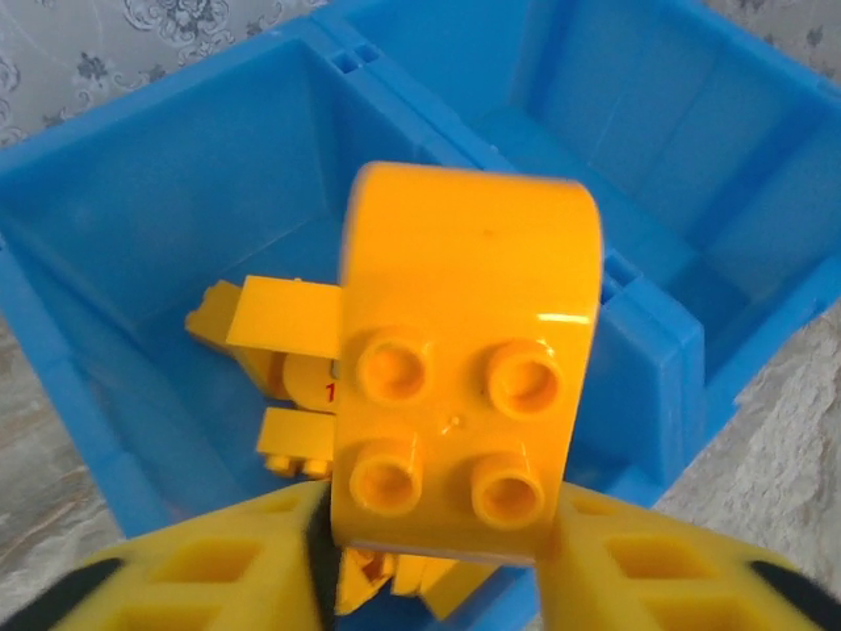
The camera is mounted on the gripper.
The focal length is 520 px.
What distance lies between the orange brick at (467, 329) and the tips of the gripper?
Roughly 45 mm
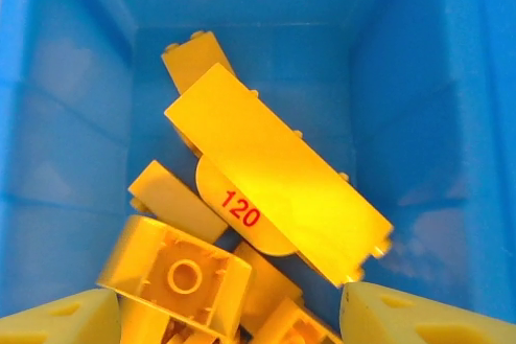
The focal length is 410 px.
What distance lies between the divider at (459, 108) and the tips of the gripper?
Roughly 85 mm
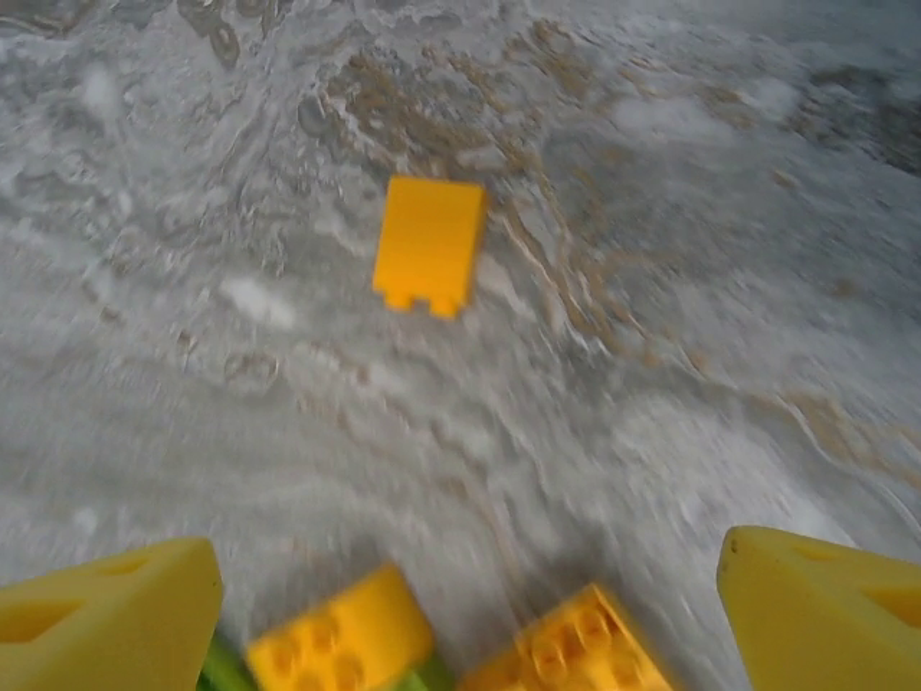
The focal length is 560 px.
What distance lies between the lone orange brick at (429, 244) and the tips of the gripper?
Roughly 113 mm
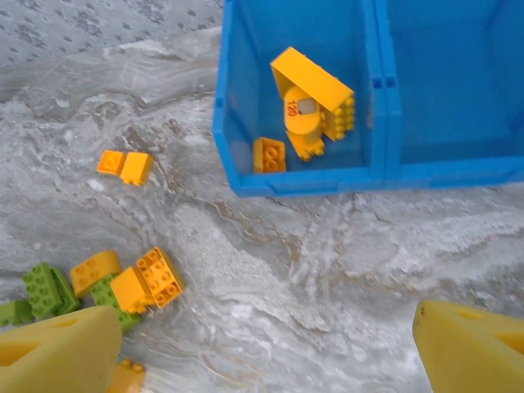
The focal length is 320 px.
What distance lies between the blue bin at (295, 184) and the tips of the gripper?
Roughly 239 mm
